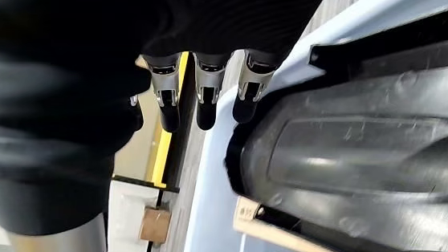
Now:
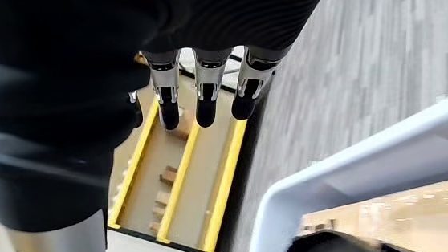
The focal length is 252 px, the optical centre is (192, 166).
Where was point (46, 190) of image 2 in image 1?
on the gripper
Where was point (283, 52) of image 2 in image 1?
on the gripper
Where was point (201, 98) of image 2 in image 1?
on the gripper
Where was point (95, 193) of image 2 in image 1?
on the gripper
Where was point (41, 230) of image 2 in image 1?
on the gripper
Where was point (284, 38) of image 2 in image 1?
on the gripper
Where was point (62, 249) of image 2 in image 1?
on the gripper
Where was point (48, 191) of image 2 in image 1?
on the gripper
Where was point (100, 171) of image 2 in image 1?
on the gripper
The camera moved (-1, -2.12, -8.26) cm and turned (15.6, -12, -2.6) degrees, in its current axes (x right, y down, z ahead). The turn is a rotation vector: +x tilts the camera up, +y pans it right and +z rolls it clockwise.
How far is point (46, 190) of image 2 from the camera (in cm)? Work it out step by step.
Match in image 1: it moves with the camera, so can't triangulate
Estimated depth ≈ 6.1 cm
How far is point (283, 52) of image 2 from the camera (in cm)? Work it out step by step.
Match in image 1: it moves with the camera, so can't triangulate
Estimated depth ≈ 10.3 cm
